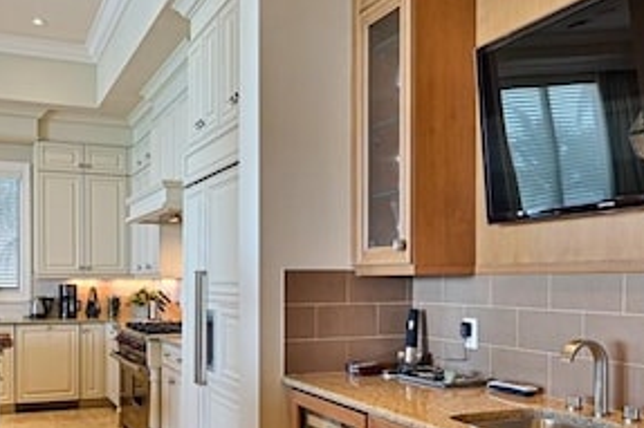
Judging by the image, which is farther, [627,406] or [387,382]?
[387,382]

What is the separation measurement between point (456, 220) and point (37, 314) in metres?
5.60

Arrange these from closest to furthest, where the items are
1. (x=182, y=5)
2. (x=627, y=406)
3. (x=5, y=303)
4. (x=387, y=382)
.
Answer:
(x=627, y=406) < (x=387, y=382) < (x=182, y=5) < (x=5, y=303)

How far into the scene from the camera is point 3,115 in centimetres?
679

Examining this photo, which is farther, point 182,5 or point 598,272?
point 182,5

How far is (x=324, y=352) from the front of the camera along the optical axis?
9.79ft

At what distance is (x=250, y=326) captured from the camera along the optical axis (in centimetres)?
296

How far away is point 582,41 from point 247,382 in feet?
5.89

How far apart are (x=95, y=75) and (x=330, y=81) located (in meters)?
4.31

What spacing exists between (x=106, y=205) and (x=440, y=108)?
533cm

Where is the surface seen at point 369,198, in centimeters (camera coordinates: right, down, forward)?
(19, -6, 302)

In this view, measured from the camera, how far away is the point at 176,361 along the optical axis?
4.43 metres

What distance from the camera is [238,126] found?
328cm

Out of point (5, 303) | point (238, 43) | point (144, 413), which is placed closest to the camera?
point (238, 43)

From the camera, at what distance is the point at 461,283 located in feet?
9.61

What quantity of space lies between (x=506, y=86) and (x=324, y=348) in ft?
4.13

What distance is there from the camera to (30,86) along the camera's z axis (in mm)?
6550

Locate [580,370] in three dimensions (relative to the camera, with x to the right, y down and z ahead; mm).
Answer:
(846, 523, 2352)

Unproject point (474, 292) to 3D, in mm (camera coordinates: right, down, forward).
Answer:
(602, 320, 2851)

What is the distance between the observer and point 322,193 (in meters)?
3.06

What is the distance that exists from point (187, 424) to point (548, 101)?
9.01 ft

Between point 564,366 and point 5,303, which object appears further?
point 5,303

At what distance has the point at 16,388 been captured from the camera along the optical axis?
21.5 feet
